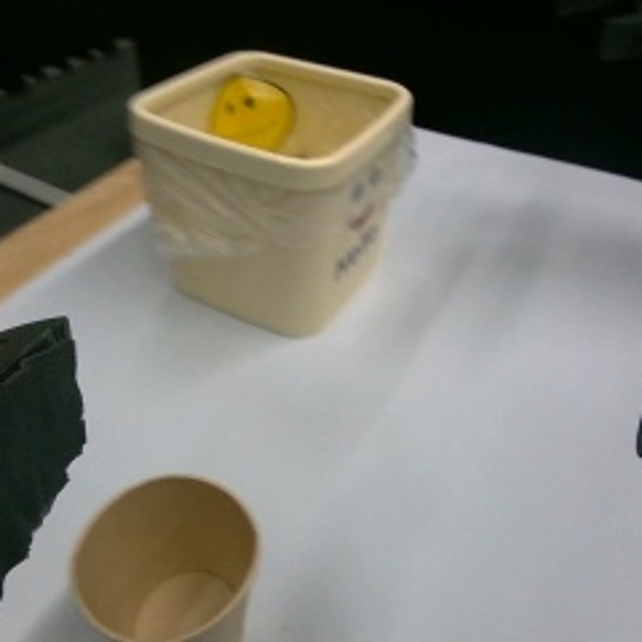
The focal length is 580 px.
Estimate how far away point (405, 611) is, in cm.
29.5
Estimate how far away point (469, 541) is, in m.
0.32
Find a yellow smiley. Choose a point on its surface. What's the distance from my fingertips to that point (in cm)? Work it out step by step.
Where the fingertips would meet: at (357, 354), depth ~ 11.2 cm
Yellow smiley: at (252, 119), depth ~ 48.4 cm
Forward = object depth - fingertip depth = 48.4 - 11.2 = 37.2 cm
Right of the fingertips ~ -5.2 cm
Down from the fingertips ~ -17.5 cm
Distance = sqrt(forward**2 + right**2 + down**2) = sqrt(37.2**2 + (-5.2)**2 + (-17.5)**2) = 41.4 cm
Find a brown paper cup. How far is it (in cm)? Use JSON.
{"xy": [164, 560], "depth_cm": 29.4}
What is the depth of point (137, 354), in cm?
42.7
